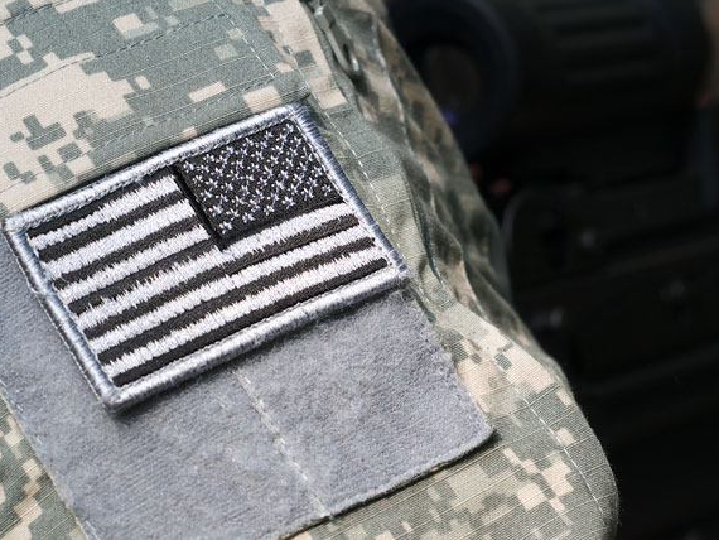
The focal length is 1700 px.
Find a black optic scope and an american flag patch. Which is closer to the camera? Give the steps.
Black optic scope: at (553, 54), depth ≈ 72.4 cm
American flag patch: at (201, 252), depth ≈ 40.7 cm
Comparison: 40.7 < 72.4
Closer to the camera: american flag patch
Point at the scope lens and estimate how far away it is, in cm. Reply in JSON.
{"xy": [452, 80], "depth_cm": 73.2}
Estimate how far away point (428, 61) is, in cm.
73.9
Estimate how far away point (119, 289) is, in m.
0.401
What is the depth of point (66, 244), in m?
0.399
